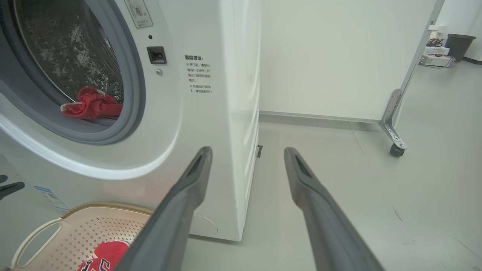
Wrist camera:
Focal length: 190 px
The white washer @ <104, 159> needs to end up where the printed notice @ <198, 67> is; how far left/right, up/down and forward/back should it go by the camera's axes? I need it in mm. Count right and up and forward as positive.
Answer: +225, +127, -158
which direction does the printed notice @ <198, 67> need to be dragged to reach the wheeled metal frame leg @ <399, 147>, right or left?
Answer: right
The printed notice @ <198, 67> stays put while the wheeled metal frame leg @ <399, 147> is moved to it. Is that move closer to the camera or farther from the camera?
Answer: closer
Looking at the picture, is the wheeled metal frame leg @ <399, 147> down or up from the printed notice @ <198, 67>? Just say which.
Answer: down
